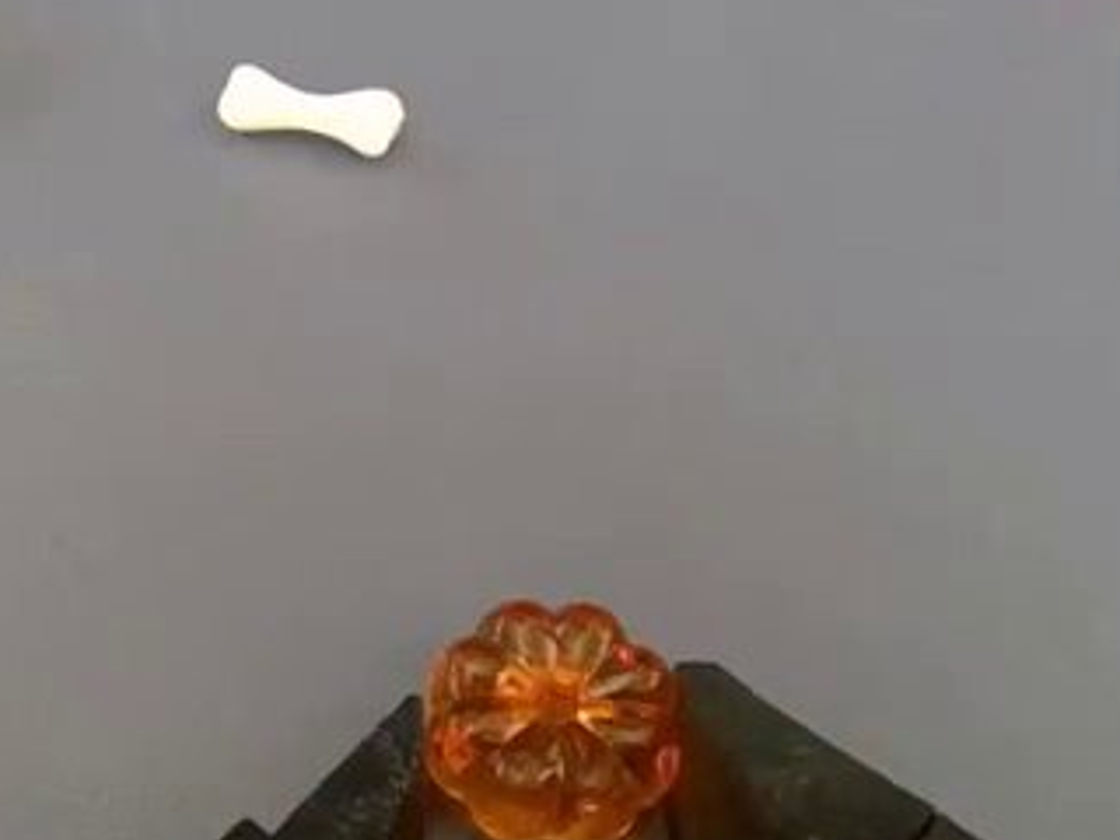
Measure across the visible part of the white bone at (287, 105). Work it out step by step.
Actual size ≈ 2.1 cm
Edge pixels: (223, 93), (402, 129)
Apparent size = sqrt((402 - 223)^2 + (129 - 93)^2) = 183 px
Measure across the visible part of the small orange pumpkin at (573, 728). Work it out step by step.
Actual size ≈ 2.0 cm
Edge pixels: (425, 728), (677, 728)
Apparent size = 677 - 425 = 252 px
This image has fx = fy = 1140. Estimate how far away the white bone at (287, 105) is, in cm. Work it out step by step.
Distance = focal length * actual size / apparent size = 1140 * 2.1 / 183 = 13.1 cm
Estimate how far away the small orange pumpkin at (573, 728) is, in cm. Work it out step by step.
Distance = focal length * actual size / apparent size = 1140 * 2.0 / 252 = 9.0 cm
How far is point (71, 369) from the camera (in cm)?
11.3
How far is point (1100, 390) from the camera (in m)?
0.112
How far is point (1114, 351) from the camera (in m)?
0.115
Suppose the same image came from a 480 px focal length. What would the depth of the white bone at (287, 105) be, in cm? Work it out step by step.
Distance = focal length * actual size / apparent size = 480 * 2.1 / 183 = 5.5 cm
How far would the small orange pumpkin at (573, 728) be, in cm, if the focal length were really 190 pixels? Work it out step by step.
Distance = focal length * actual size / apparent size = 190 * 2.0 / 252 = 1.5 cm
